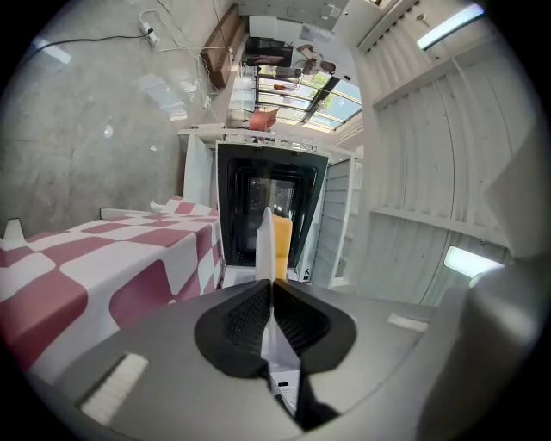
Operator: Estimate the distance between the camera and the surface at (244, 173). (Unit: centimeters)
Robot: 26.8 cm
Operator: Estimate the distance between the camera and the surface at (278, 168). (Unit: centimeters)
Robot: 26.7 cm
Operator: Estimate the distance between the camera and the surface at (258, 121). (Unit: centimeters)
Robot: 243.7 cm
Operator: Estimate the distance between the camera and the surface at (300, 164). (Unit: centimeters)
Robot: 26.1 cm
